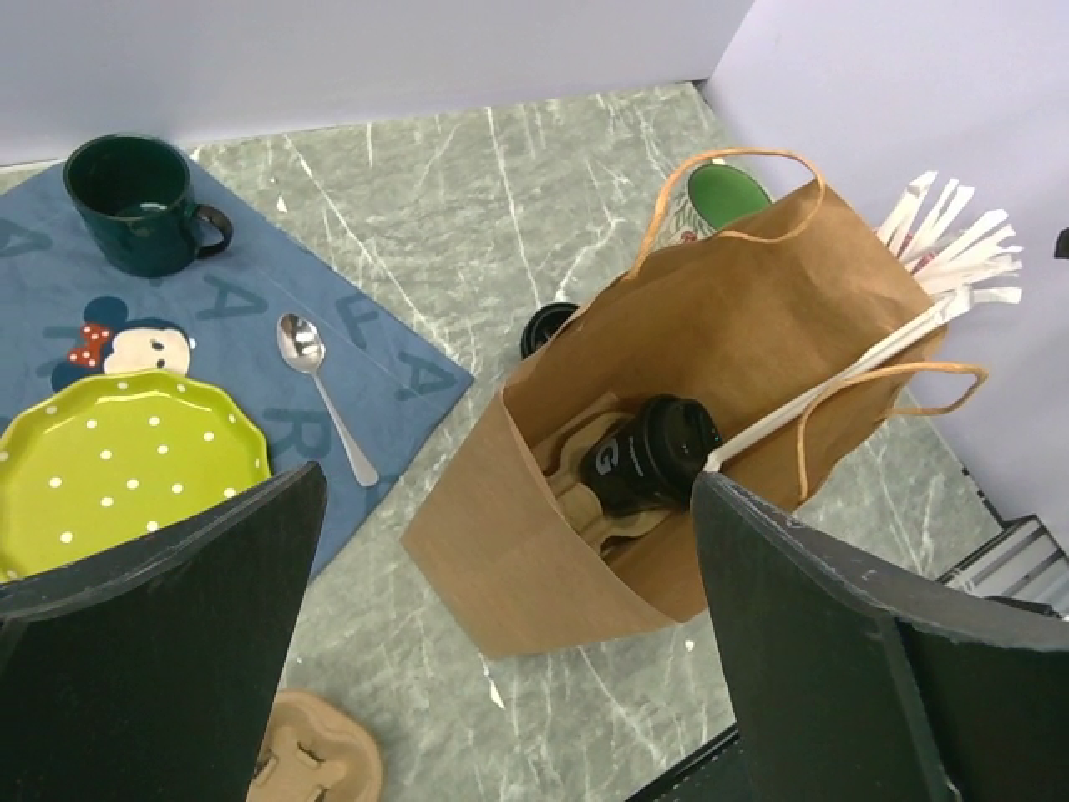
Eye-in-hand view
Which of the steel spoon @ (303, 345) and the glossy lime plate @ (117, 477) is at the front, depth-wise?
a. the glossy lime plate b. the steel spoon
a
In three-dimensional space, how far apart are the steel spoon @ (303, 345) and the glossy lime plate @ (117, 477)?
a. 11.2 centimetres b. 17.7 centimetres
b
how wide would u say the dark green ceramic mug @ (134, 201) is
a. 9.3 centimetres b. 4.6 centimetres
a
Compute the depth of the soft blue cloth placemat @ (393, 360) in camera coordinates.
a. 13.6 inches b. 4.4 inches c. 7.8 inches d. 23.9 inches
d
